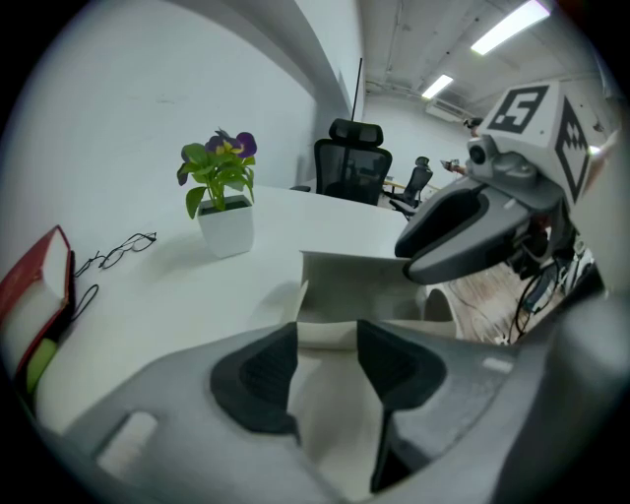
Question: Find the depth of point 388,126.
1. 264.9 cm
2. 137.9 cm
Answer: 1

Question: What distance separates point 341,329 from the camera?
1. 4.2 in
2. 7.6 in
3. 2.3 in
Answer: 1

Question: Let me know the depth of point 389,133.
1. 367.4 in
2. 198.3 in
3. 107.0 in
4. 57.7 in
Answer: 3

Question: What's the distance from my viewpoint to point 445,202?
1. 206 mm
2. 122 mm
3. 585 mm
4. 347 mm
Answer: 2

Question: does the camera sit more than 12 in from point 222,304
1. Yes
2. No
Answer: 2

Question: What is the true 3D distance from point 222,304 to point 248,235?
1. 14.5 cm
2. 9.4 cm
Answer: 2

